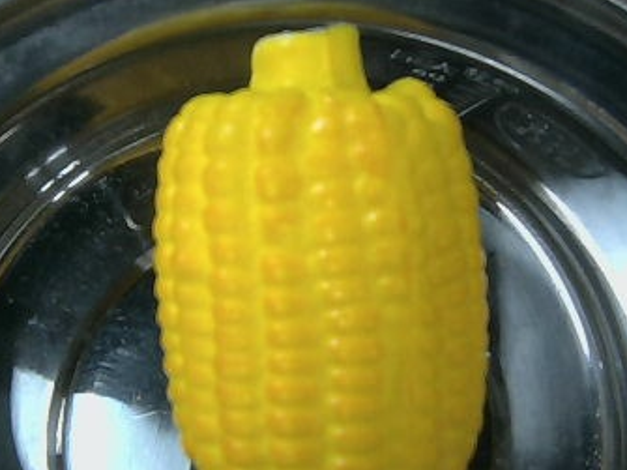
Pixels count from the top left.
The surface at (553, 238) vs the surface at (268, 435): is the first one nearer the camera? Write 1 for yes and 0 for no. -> 0
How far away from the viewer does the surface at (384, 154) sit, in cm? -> approximately 13.2 cm
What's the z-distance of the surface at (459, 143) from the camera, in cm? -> approximately 14.5 cm
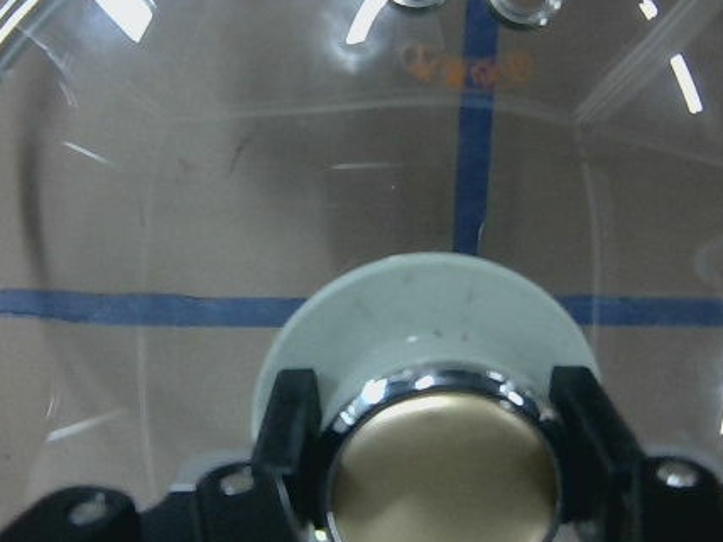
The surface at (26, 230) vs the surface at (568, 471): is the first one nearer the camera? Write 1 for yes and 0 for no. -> 0
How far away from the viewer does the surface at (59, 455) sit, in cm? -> approximately 25.1 cm
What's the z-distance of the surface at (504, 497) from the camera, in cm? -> approximately 13.2 cm
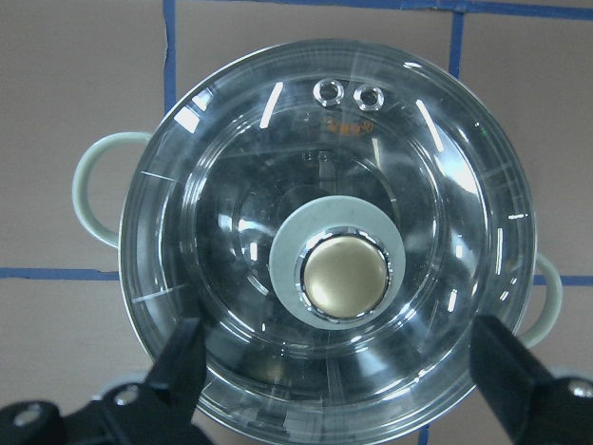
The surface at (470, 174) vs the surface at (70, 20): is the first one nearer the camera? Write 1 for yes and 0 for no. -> 1
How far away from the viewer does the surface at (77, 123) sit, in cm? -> approximately 37.4 cm
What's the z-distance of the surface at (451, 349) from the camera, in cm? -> approximately 28.0 cm
